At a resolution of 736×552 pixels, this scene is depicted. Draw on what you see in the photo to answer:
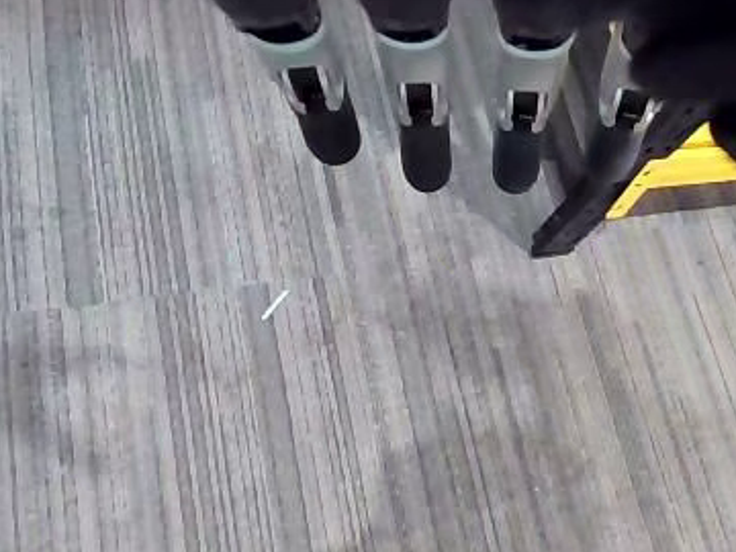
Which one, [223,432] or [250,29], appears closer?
[250,29]

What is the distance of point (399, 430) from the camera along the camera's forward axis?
61.4 cm

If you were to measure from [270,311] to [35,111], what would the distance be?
29.8 centimetres

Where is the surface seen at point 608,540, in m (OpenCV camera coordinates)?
(0.239, 0.265, 0.600)

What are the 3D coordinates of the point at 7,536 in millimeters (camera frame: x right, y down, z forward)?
(-280, 207, 550)

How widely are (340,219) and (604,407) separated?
0.34 meters

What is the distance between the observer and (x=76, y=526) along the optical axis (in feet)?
1.81

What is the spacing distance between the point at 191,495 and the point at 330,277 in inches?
9.22

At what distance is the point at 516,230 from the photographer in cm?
70.5

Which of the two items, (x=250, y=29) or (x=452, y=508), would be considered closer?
(x=250, y=29)

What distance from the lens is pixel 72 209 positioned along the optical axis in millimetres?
650

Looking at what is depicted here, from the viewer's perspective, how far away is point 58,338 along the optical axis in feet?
2.01

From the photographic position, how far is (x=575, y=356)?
663mm

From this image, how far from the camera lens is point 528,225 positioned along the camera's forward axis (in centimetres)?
70.4

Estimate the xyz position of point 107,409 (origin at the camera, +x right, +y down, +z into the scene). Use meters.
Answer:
(-0.223, 0.118, 0.598)

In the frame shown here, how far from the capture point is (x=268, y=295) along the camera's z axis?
64.3 centimetres

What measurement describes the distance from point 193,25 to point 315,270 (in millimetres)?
304

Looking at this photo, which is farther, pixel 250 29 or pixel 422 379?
pixel 422 379

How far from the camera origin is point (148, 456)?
0.58 metres

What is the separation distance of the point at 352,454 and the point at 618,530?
0.912 ft

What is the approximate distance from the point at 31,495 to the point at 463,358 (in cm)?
38.6
